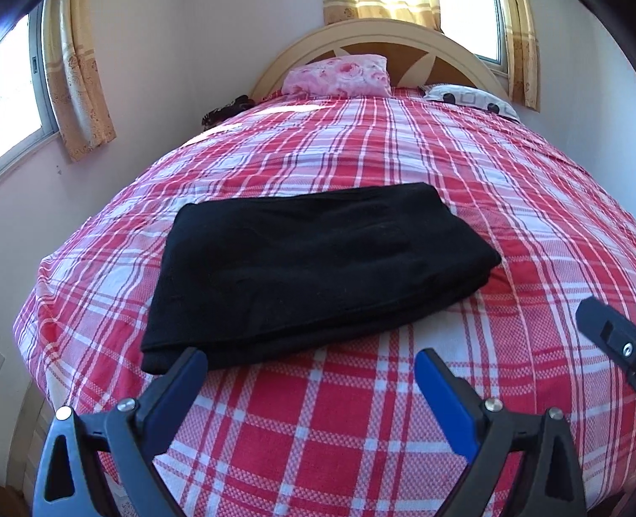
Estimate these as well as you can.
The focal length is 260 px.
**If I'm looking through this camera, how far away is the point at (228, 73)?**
Roughly 144.8 cm.

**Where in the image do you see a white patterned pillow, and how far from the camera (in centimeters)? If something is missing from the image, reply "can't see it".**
(473, 97), 102.4 cm

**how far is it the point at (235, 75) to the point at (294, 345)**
Roughly 199.9 cm.

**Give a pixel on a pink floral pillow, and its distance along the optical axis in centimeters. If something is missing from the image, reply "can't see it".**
(338, 76), 103.4 cm

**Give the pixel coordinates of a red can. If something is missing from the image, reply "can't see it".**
can't see it

